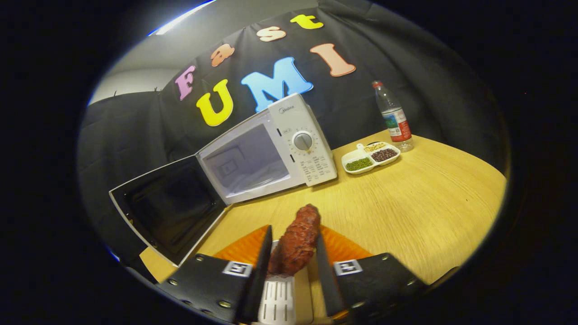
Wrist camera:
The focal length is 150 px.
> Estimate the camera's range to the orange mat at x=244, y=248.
Roughly 9.1 cm.
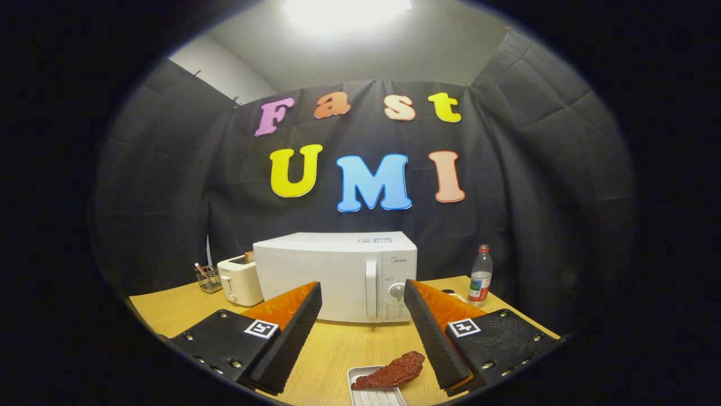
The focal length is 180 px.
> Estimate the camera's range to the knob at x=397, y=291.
Roughly 34.3 cm.
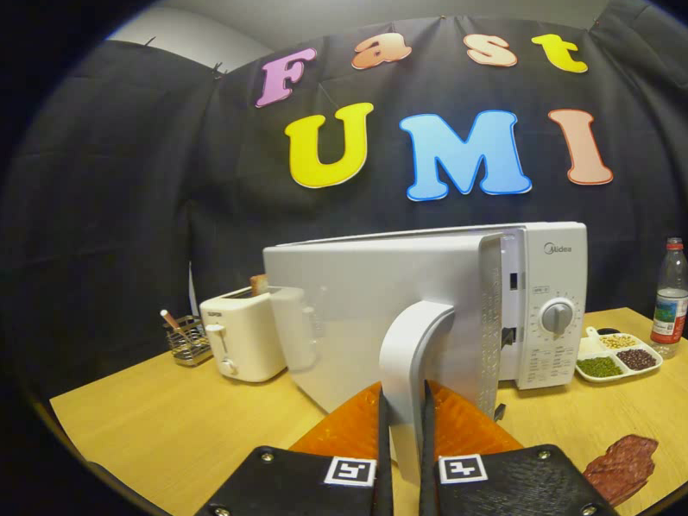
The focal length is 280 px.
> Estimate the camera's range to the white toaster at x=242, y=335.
Roughly 38.5 cm.
